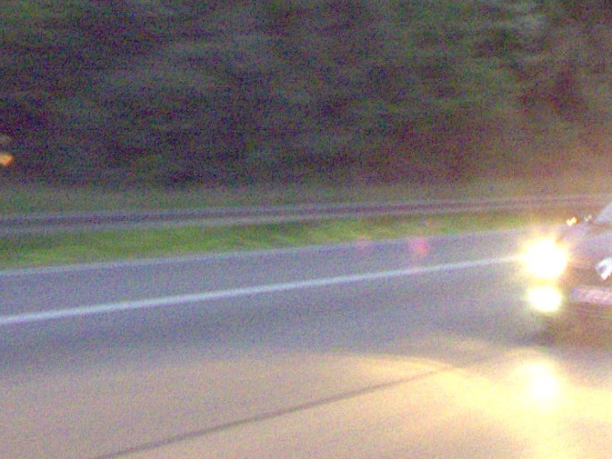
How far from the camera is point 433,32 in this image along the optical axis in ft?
143

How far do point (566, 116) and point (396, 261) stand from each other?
136 ft

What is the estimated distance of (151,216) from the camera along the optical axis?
16350 millimetres

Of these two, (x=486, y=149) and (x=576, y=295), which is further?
(x=486, y=149)

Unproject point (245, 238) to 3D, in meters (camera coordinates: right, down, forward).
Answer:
(-1.25, 0.18, 18.17)

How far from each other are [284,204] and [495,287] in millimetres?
7813

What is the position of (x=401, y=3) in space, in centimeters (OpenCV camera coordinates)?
(402, -937, 3952)

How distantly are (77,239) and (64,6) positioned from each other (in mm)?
12779

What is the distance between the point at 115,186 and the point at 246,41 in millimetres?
11167

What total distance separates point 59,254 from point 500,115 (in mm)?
30267

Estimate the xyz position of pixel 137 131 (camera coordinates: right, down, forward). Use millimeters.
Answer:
(-4944, -2774, 26144)

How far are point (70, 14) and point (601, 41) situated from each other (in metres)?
49.4

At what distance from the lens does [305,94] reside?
103 feet

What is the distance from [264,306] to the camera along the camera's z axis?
32.9 ft

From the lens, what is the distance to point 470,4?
140 feet

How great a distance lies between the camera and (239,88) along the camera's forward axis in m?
31.2

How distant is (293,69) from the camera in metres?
32.2

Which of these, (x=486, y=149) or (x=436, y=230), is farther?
(x=486, y=149)

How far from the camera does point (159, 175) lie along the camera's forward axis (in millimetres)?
26016

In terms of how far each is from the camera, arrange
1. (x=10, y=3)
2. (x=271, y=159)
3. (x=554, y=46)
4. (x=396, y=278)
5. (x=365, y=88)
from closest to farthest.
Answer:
(x=396, y=278)
(x=10, y=3)
(x=271, y=159)
(x=365, y=88)
(x=554, y=46)

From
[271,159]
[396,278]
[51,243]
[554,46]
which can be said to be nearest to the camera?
[396,278]

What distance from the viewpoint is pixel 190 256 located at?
1576 centimetres

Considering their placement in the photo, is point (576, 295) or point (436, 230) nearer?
point (576, 295)
